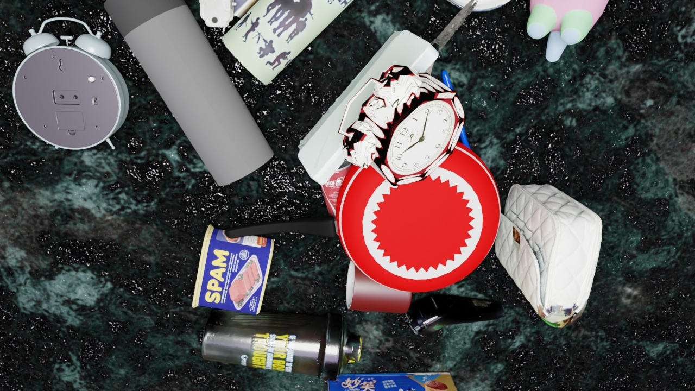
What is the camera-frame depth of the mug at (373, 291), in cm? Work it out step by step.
Edge pixels: (347, 276), (408, 308)
Actual size across the line of sight: about 10.2 cm
Size in the image = sqrt((408 - 347)^2 + (308 - 276)^2) = 69 px
Focal length: about 500 px
Depth = focal length * actual size / size in the image = 500 * 10.2 / 69 = 73.9 cm
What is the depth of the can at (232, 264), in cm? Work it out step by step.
Edge pixels: (210, 224), (193, 307)
Actual size across the line of sight: about 11.9 cm
Size in the image = sqrt((210 - 193)^2 + (307 - 224)^2) = 85 px
Depth = focal length * actual size / size in the image = 500 * 11.9 / 85 = 70.0 cm
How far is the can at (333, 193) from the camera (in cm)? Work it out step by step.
Edge pixels: (347, 163), (332, 216)
Actual size across the line of sight: about 7.6 cm
Size in the image = sqrt((347 - 332)^2 + (216 - 163)^2) = 55 px
Depth = focal length * actual size / size in the image = 500 * 7.6 / 55 = 69.1 cm
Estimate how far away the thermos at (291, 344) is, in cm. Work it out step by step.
Edge pixels: (202, 342), (361, 348)
Actual size across the line of sight: about 23.3 cm
Size in the image = sqrt((361 - 202)^2 + (348 - 342)^2) = 159 px
Depth = focal length * actual size / size in the image = 500 * 23.3 / 159 = 73.3 cm
